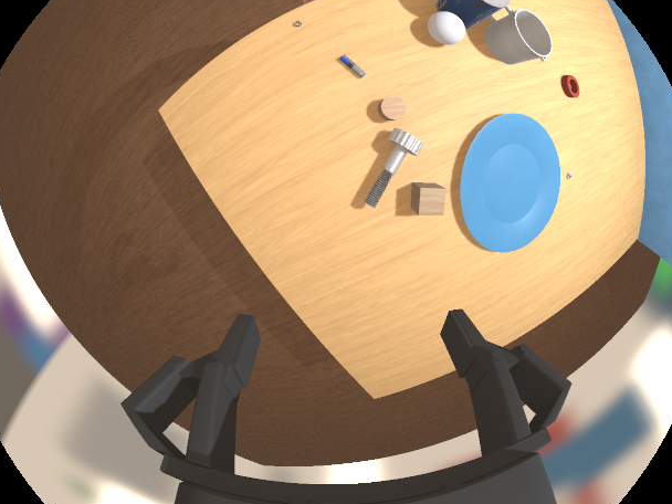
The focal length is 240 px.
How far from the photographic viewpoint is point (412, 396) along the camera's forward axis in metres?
1.77

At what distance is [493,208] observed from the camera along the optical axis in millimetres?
365

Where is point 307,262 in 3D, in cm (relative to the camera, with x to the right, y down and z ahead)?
(-5.0, 1.9, 41.9)

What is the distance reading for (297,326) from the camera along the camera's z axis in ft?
4.32

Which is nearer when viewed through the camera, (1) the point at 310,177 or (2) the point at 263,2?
(1) the point at 310,177

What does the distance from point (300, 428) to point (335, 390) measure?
1.05 m

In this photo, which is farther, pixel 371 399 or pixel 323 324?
pixel 371 399

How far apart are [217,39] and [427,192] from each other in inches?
42.26

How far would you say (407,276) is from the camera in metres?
0.43

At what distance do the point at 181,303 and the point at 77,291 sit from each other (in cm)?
150.4

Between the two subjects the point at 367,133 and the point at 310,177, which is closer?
the point at 367,133

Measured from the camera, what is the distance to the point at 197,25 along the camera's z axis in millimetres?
565

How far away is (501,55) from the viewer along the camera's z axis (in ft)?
0.74

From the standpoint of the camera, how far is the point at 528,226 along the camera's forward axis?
0.37 m

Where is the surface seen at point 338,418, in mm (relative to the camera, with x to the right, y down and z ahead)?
(35, 1659, 1956)

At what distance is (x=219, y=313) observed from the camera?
128.0cm

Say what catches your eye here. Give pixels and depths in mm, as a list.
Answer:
- cylinder (391, 107): 277 mm
- cube (428, 199): 323 mm
- ball (445, 28): 194 mm
- bolt (394, 163): 308 mm
- battery (353, 65): 261 mm
- plate (510, 182): 341 mm

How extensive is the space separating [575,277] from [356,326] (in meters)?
0.69
